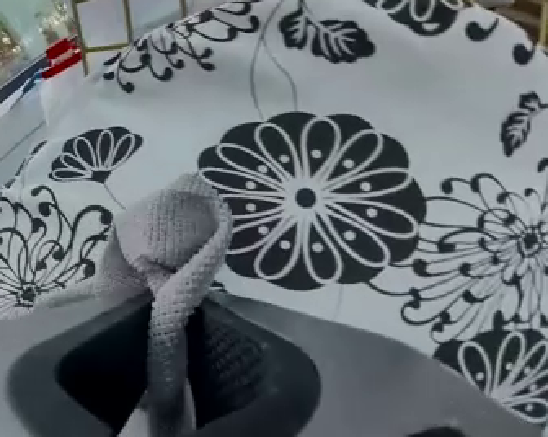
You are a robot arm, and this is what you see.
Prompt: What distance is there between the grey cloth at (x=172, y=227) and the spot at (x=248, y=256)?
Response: Approx. 4.0 cm

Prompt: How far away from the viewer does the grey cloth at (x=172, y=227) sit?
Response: Approx. 9.3 cm

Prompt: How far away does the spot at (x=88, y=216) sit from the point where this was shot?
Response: Approx. 11.3 cm

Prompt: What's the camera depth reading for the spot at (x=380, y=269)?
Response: Approx. 11.3 cm

